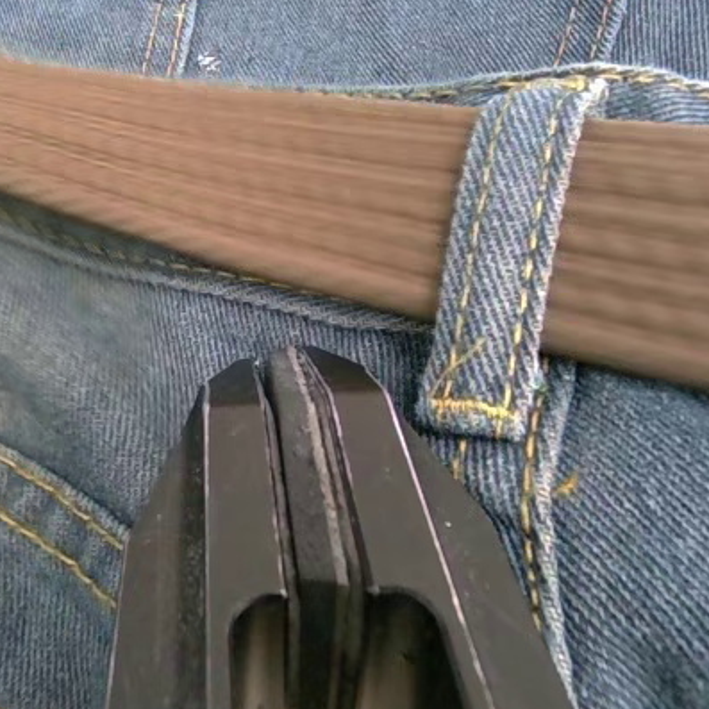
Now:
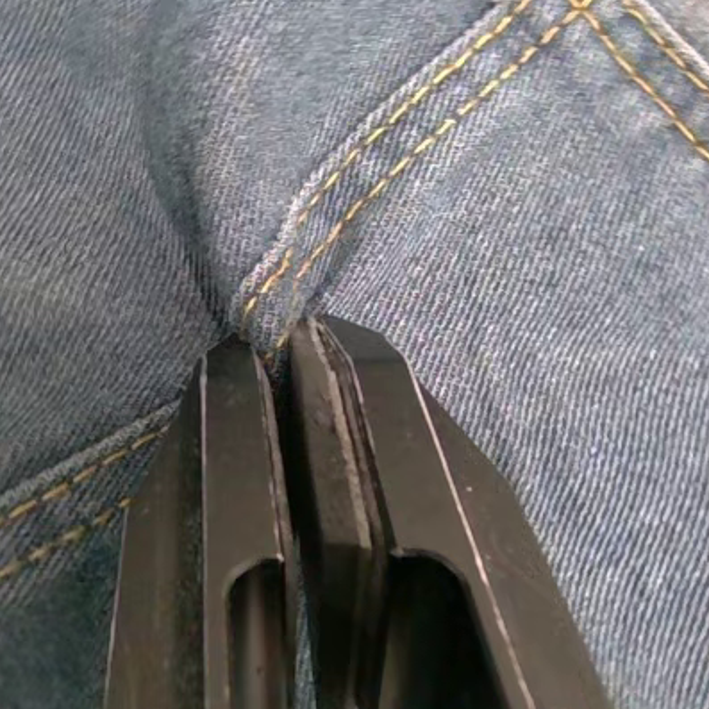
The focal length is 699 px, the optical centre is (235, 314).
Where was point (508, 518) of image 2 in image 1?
on the gripper
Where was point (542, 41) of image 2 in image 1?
out of view
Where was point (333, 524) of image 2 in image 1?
on the gripper
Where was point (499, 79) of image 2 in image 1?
out of view
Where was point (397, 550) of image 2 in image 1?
on the gripper
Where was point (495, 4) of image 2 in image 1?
out of view
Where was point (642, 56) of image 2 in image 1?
out of view
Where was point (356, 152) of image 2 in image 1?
out of view
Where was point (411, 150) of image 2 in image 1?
out of view
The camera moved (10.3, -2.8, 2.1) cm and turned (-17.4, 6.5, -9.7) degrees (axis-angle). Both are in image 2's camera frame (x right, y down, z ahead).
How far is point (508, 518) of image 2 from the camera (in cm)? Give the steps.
Same point in image 1: it moves with the camera, so can't triangulate
Depth ≈ 6.2 cm
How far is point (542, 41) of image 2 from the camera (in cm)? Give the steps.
Same point in image 1: out of view, so can't triangulate
Depth ≈ 11.0 cm
